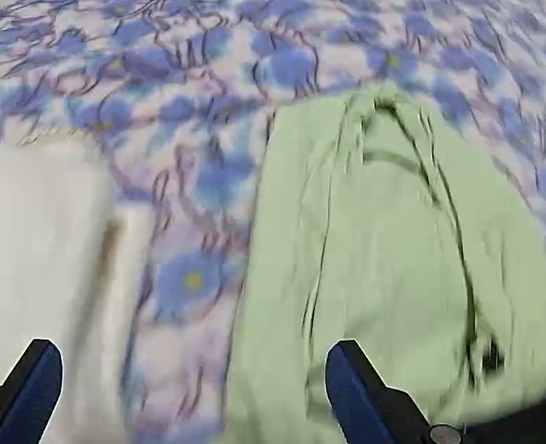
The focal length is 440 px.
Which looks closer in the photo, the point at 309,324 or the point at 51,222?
the point at 51,222

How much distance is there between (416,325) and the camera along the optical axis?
0.831 ft

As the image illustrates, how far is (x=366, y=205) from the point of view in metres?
0.303

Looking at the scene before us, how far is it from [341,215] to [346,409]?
204 millimetres

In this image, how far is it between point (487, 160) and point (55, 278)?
345mm

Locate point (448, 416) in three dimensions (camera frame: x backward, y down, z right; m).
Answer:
(-0.229, 0.114, 0.111)

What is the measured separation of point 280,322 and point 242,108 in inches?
7.13

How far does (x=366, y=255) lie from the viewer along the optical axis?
0.928 feet

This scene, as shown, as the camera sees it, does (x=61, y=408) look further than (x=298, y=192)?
No

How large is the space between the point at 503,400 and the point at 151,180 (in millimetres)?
283

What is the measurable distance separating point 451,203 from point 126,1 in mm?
394

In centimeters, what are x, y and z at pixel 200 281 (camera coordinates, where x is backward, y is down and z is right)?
(-26.9, 3.7, -4.5)

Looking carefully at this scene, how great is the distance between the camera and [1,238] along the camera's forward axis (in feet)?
0.659

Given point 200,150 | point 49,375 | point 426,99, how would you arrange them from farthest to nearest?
point 426,99 > point 200,150 > point 49,375

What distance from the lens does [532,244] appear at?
292 millimetres

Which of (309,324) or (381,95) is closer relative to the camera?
(309,324)

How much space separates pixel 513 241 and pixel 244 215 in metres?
0.205

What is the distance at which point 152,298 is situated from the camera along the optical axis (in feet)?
0.856

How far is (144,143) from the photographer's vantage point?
1.042 ft

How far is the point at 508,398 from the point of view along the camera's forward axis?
22.8 cm

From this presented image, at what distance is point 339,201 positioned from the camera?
0.985 ft

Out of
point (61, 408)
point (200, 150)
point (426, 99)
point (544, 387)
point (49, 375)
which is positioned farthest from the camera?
point (426, 99)

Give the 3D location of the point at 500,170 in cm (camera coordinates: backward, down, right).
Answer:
(-34.7, -4.5, 20.4)
